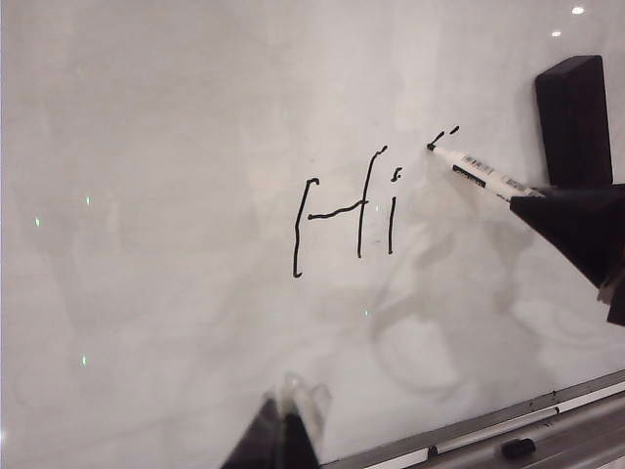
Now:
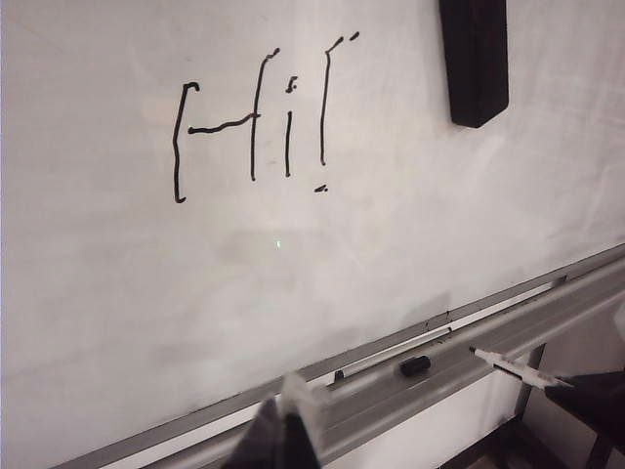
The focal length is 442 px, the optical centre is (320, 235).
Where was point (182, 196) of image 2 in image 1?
[299, 272]
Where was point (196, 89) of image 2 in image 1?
[317, 183]
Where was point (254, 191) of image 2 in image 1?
[359, 266]
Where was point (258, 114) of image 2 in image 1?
[366, 201]
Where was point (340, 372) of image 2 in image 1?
[433, 448]
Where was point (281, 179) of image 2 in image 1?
[384, 256]
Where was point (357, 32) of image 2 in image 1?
[457, 126]
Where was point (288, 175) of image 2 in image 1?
[390, 252]
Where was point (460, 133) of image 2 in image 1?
hidden
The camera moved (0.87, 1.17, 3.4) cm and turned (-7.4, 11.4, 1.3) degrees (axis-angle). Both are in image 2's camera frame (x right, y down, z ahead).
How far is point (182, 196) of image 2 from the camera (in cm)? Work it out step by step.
In image 1: (299, 272)
Lens distortion: small
Without the rotation = (299, 272) rotated by (7.4, -11.4, -1.3) degrees = (209, 216)
Parallax in x = 209 - 182 = 27 px
Pixels from centre = 209 - 320 = -111 px
Depth = (focal length * move right - pixels from centre * move ahead) / parallax = (442 * 0.87 - (-111) * 3.4) / 27 = (384.54 - (-377.4)) / 27 = 761.94 / 27 = 28.2 cm
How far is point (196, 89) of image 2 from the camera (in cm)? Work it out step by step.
In image 1: (317, 183)
Lens distortion: small
Without the rotation = (317, 183) rotated by (7.4, -11.4, -1.3) degrees = (225, 123)
Parallax in y = 123 - 89 = 34 px
Pixels from centre = 123 - 235 = -112 px
Depth = (focal length * move down - pixels from centre * move ahead) / parallax = (442 * 1.17 - (-112) * 3.4) / 34 = (517.14 - (-380.8)) / 34 = 897.94 / 34 = 26.4 cm
